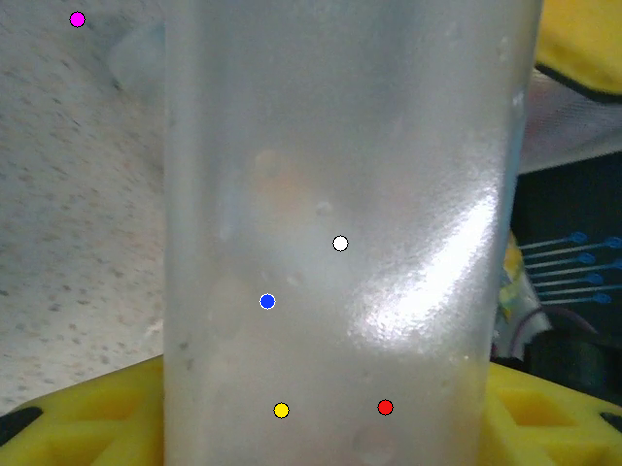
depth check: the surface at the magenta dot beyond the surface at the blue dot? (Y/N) Y
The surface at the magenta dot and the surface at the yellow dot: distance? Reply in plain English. Straight-line distance, the surface at the magenta dot to the surface at the yellow dot: 24.9 centimetres.
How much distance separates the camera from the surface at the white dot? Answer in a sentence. The distance between the lens and the surface at the white dot is 5.5 centimetres.
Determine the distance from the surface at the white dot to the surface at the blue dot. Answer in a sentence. The surface at the blue dot lies at a distance from the surface at the white dot of about 1.3 centimetres.
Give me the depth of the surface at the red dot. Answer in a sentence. Along the camera's viewing axis, the surface at the red dot is 5.5 centimetres out.
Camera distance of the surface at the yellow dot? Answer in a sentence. The surface at the yellow dot is at a depth of 5.4 centimetres.
